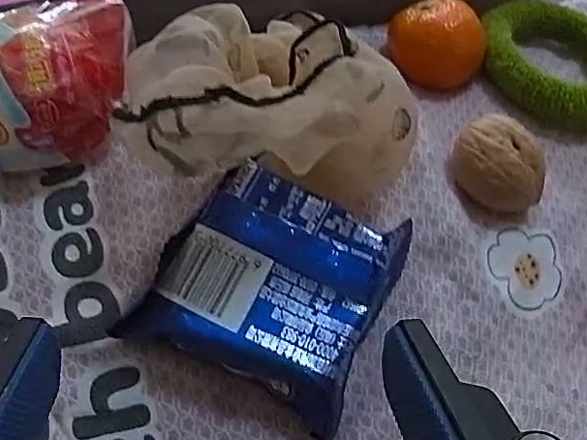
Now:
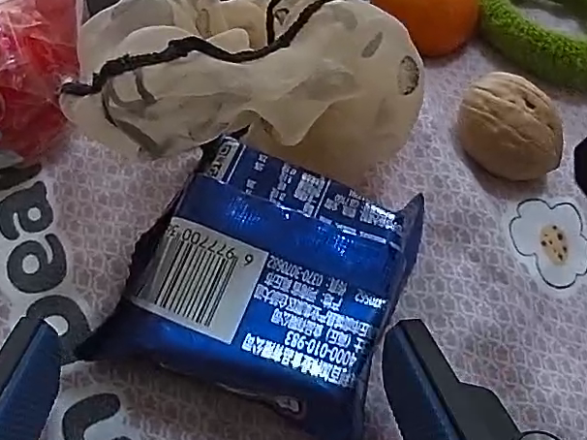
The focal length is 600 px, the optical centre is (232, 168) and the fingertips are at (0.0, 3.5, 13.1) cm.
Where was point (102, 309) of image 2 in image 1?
[132, 296]
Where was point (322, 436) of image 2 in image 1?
[306, 416]
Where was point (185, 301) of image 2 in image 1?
[202, 295]
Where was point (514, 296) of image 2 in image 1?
[484, 313]
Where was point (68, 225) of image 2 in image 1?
[106, 221]
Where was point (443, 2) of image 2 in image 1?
[451, 44]
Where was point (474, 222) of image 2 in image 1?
[455, 246]
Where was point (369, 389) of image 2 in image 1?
[349, 380]
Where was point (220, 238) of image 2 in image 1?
[235, 245]
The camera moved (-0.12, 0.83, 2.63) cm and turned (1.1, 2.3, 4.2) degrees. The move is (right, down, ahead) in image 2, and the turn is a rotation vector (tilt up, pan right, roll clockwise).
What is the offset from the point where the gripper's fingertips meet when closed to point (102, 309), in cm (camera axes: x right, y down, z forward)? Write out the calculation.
Match in image 1: (132, 296)
Lens distortion: too large to triangulate
Depth by eye ≈ 14.5 cm
Right of the camera ≈ -3.3 cm
Down from the camera ≈ 3.5 cm
Offset = (right, down, depth) - fingertips = (-3.3, 3.5, 14.5) - (0.0, 3.5, 13.1) = (-3.3, 0.0, 1.4) cm
Between the fingers? maybe
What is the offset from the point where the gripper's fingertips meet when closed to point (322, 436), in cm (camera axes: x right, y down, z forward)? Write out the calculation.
Match in image 1: (306, 416)
Lens distortion: noticeable, but triangulation still works here
Corrected for the turn = (306, 416) rotated by (-1.1, -2.3, -4.2) degrees = (301, 423)
Disparity in x = 301 - 322 = -21 px
Pixels from centre = 301 - 232 = 69 px
Depth = (focal length * move right - pixels from centre * move ahead) / disparity = (600 * (-0.12) - 69 * 2.63) / (-21) = (-72 - 181.47) / (-21) = -253.47 / (-21) = 12.1 cm
Right of the camera ≈ 1.9 cm
Down from the camera ≈ 5.8 cm
Offset = (right, down, depth) - fingertips = (1.9, 5.8, 12.1) - (0.0, 3.5, 13.1) = (1.9, 2.3, -1.0) cm
Between the fingers? no
